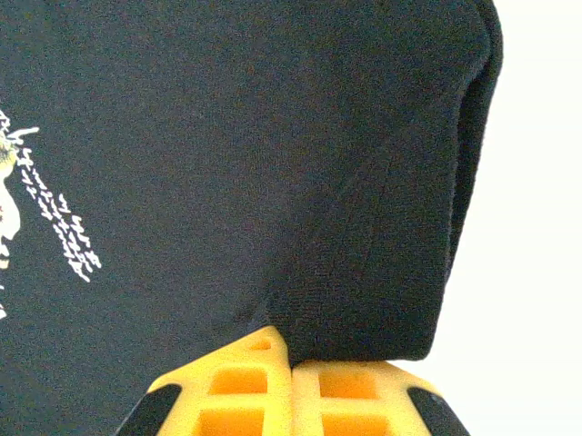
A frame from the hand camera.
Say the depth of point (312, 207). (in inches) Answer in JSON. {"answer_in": 5.8}
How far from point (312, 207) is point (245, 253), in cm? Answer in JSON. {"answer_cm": 4.0}
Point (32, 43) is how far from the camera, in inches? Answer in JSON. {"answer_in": 7.3}
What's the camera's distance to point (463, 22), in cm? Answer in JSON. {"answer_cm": 11.4}
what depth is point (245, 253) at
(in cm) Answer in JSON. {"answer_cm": 16.5}
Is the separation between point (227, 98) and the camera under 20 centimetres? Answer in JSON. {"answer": true}
